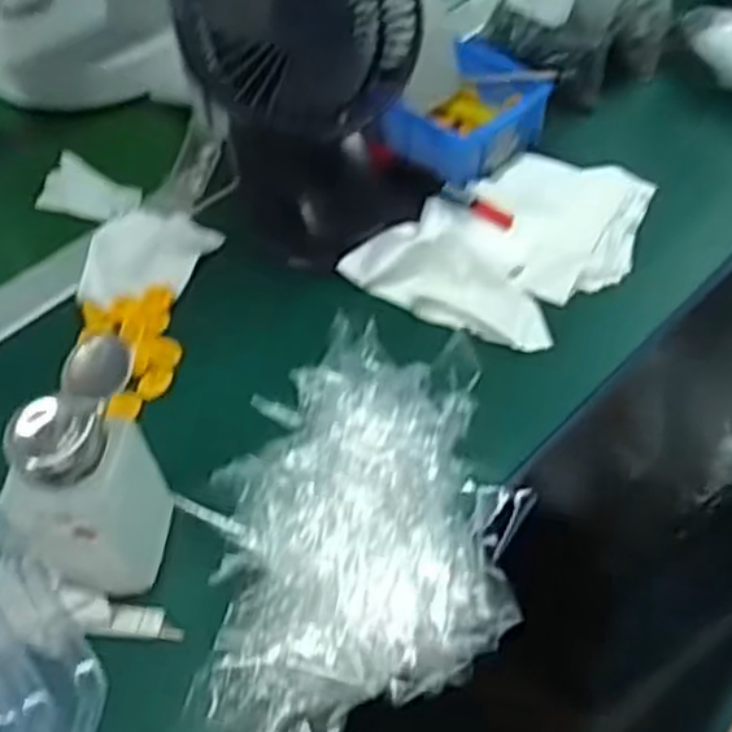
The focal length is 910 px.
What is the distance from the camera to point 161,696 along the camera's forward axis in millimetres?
427

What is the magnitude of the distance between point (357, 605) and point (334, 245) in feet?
0.913

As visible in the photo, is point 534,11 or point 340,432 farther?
point 534,11

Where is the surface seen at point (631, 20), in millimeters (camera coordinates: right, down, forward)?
(207, -268, 707)

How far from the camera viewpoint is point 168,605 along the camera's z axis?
0.452 m

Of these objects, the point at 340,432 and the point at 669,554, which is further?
the point at 669,554

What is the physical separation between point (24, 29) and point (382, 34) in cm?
37.2

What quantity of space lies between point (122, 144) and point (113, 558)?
43.8 cm

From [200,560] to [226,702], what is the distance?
0.072 m

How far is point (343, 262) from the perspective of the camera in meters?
0.588

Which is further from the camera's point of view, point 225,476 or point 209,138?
point 209,138

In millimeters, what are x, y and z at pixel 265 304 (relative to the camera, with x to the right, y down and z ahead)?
(-64, -39, 585)

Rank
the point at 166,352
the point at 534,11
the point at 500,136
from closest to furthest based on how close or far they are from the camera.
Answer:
the point at 166,352
the point at 500,136
the point at 534,11

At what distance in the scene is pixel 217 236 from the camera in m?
0.620

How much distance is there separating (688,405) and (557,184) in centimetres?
22.0

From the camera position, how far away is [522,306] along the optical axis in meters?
0.558

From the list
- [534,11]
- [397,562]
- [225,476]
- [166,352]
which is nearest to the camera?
[397,562]

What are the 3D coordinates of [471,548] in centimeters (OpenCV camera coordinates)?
(4.8, 8.2, 40.8)

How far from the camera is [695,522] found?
0.678m

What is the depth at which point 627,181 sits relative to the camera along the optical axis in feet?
2.072

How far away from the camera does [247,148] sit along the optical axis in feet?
2.100

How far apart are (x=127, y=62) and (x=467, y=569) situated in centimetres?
52.8

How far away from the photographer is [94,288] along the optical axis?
0.594m
